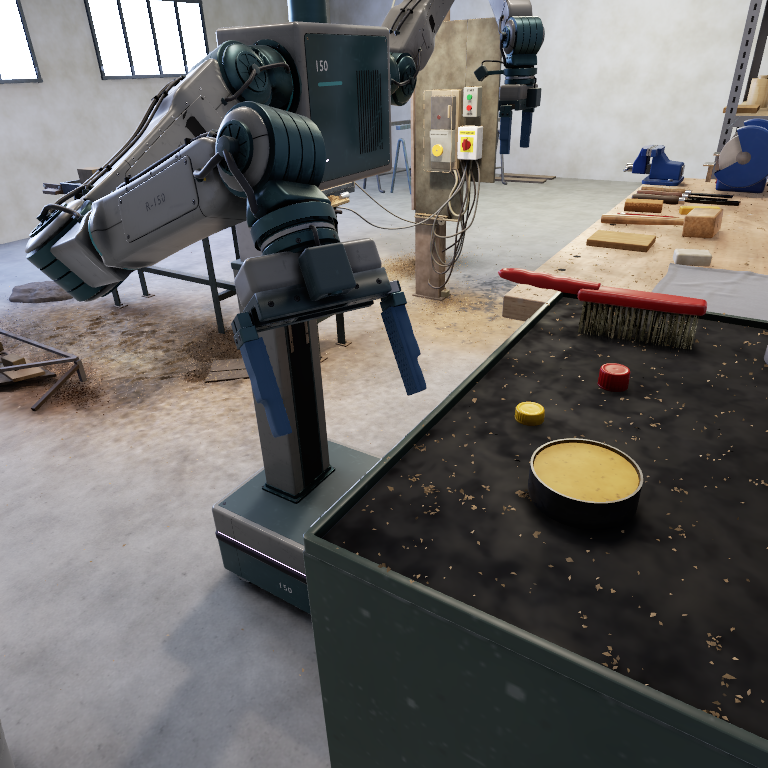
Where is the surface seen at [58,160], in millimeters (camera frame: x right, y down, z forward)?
(-3103, -2131, 5564)

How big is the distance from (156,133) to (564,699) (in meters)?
0.797

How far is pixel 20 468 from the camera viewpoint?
2230mm

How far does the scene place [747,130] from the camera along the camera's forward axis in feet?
6.185

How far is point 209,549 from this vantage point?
1.820 meters

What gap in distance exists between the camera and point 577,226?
5227 millimetres

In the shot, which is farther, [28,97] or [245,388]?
[28,97]

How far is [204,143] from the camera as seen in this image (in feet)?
1.580

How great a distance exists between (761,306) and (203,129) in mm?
1034

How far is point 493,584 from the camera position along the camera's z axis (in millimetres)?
438

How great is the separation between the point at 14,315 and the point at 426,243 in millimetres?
2631

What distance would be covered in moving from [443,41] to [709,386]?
2903 mm

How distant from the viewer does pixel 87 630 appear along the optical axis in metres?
1.567

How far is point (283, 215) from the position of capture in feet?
1.435

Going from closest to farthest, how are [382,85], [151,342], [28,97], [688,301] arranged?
[688,301] < [382,85] < [151,342] < [28,97]

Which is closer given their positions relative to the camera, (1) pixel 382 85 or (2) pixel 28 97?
(1) pixel 382 85

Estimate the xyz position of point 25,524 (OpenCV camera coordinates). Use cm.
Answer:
(-119.7, 46.9, 194.9)

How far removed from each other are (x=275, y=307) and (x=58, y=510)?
1.952 m

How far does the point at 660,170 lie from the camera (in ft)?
7.277

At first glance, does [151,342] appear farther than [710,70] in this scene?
No

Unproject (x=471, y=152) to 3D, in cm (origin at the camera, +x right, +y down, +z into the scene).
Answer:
(46.2, -122.1, 307.9)

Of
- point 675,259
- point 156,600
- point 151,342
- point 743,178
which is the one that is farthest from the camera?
point 151,342

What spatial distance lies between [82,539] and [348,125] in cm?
154.5
